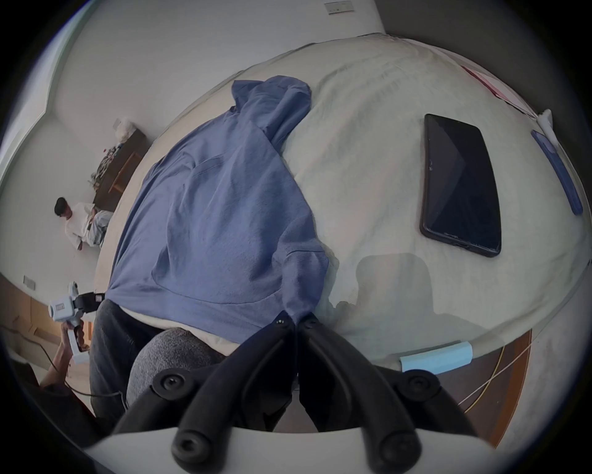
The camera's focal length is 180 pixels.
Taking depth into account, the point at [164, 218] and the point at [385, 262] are 32.0 cm apart.
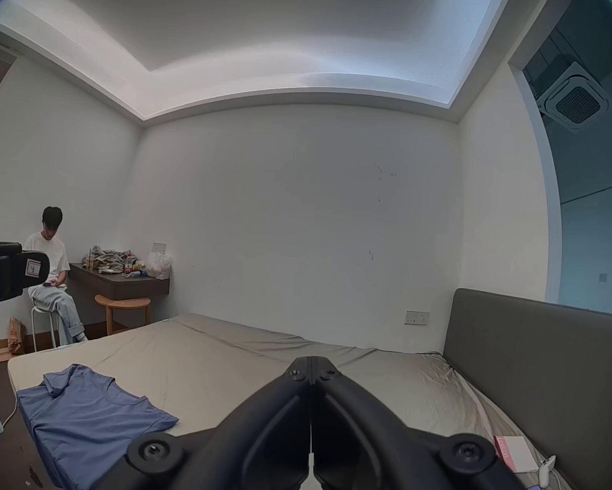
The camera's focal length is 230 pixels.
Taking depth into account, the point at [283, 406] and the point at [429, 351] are 172.3 cm apart.
